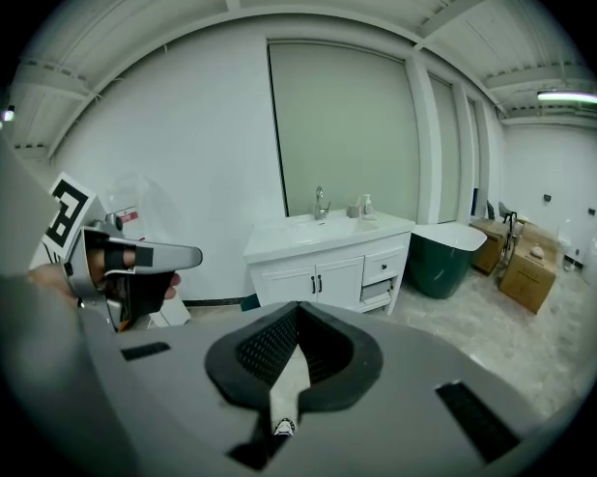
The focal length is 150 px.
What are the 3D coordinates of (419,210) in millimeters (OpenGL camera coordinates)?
(1497, 341, -1470)

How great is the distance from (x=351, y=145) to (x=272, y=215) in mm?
969

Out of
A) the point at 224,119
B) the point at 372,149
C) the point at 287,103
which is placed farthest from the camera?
the point at 372,149

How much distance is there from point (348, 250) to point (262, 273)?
1.569 ft

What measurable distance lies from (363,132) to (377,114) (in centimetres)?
29.0

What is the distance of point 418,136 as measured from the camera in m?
1.18

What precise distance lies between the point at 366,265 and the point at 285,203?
2.652 ft

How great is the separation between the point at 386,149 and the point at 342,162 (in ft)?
1.79

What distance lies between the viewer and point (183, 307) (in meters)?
1.16

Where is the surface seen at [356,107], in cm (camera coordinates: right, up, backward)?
(55.2, 124.0, -103.5)

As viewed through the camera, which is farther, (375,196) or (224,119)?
(375,196)

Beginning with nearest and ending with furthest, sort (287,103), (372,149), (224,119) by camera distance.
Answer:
(224,119) < (287,103) < (372,149)

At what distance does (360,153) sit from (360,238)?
966 millimetres

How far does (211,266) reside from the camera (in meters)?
1.22

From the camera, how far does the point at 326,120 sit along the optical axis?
1.06 metres

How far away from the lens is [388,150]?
1.21 meters

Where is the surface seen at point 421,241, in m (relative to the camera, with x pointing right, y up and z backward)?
(0.988, -0.035, -0.964)

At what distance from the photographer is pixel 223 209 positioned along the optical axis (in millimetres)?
1075

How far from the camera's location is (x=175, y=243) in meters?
1.11

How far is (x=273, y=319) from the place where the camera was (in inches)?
3.08

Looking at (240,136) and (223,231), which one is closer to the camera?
(240,136)

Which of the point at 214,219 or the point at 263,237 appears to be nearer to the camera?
the point at 263,237

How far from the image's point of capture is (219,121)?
84.3 cm
